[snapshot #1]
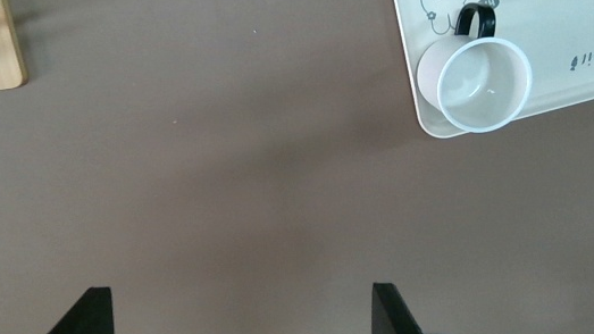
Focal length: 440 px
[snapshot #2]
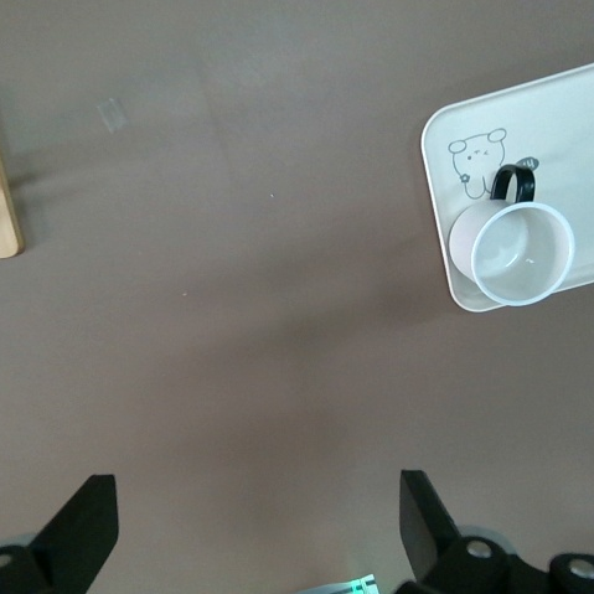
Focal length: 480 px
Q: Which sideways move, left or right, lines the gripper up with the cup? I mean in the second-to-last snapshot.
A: right
